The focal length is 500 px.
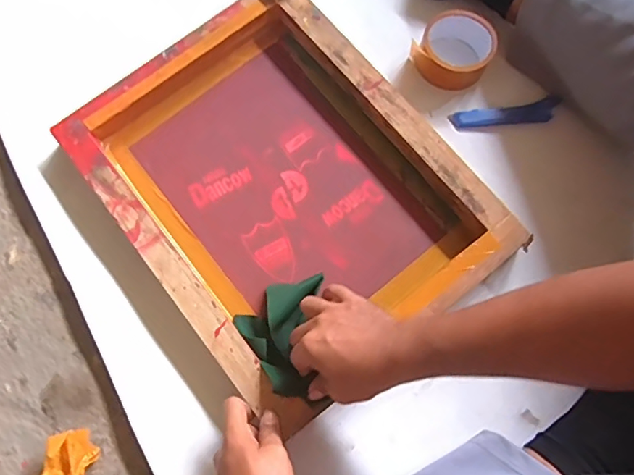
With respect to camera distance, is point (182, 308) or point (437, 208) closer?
point (182, 308)

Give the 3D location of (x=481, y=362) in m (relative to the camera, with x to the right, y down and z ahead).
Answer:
(0.138, 0.105, 0.437)

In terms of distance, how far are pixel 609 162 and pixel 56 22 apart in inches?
30.48

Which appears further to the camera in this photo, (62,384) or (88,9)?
(88,9)

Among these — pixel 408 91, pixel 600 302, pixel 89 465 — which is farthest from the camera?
pixel 408 91

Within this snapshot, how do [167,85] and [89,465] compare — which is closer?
[89,465]

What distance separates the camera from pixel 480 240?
0.605 meters

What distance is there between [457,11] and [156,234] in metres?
0.484

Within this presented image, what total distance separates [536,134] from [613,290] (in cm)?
33.2

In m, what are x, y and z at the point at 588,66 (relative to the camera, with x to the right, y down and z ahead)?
(0.313, -0.198, 0.610)

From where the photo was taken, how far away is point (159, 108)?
2.133 feet

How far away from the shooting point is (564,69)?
63.3 cm

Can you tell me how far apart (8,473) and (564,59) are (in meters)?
0.814

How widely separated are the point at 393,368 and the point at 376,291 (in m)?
0.158

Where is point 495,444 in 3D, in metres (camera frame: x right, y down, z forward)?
(0.189, 0.221, 0.554)

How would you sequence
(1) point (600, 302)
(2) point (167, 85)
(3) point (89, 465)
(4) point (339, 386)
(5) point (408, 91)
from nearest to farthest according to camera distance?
1. (1) point (600, 302)
2. (4) point (339, 386)
3. (3) point (89, 465)
4. (2) point (167, 85)
5. (5) point (408, 91)

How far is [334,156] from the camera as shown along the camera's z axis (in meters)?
0.648

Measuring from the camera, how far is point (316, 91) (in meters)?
0.664

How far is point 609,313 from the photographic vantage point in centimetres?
37.3

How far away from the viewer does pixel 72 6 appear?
2.389 ft

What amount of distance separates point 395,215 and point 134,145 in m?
0.349

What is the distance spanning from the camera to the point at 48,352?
58.8cm

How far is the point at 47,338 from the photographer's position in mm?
593
